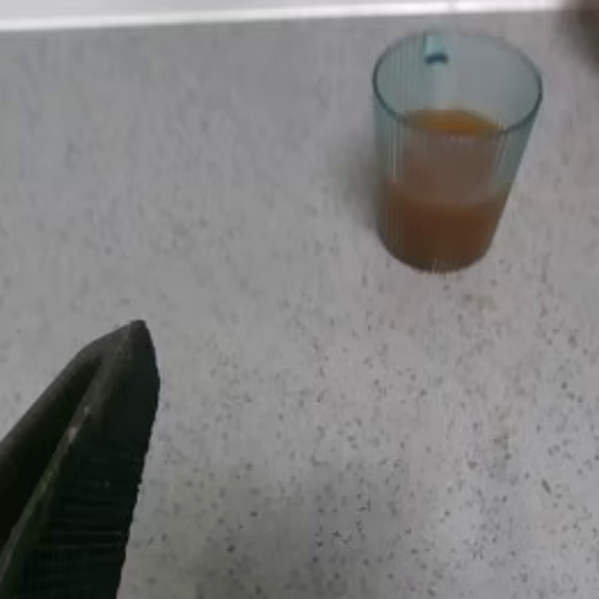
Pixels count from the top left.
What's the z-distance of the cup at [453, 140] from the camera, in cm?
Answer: roughly 34.8cm
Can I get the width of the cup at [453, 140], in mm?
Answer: roughly 75mm
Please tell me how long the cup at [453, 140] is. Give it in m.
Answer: roughly 0.128m
